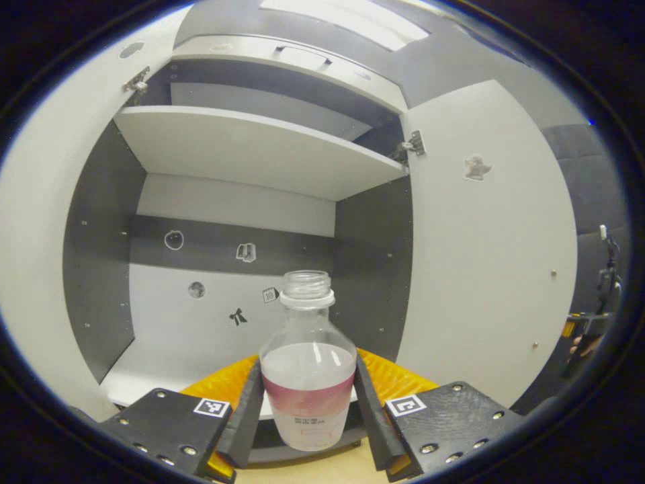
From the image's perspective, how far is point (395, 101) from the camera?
1.200 ft

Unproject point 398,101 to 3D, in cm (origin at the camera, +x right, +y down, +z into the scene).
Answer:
(18.6, -36.3, 37.2)

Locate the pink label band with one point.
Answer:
[308,402]

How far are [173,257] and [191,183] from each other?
0.642ft

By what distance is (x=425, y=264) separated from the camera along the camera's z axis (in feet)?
1.042

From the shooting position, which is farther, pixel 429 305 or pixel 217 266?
pixel 217 266

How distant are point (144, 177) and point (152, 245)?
7.34 inches

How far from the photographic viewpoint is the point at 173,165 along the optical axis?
34.3 centimetres

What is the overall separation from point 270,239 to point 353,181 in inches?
9.70

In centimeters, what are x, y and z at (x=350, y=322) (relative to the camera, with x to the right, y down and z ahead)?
(7.1, 21.9, 48.4)

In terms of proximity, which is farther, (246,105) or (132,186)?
(246,105)

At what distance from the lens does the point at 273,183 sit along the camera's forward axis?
1.608 ft

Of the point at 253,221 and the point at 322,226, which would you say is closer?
the point at 253,221

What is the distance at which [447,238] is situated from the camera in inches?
11.22

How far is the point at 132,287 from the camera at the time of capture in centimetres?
32.7

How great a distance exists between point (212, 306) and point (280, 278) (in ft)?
0.596

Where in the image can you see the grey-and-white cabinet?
[274, 148]

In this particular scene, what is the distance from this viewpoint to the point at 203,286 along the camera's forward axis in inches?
16.38

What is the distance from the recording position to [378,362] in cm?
11.7
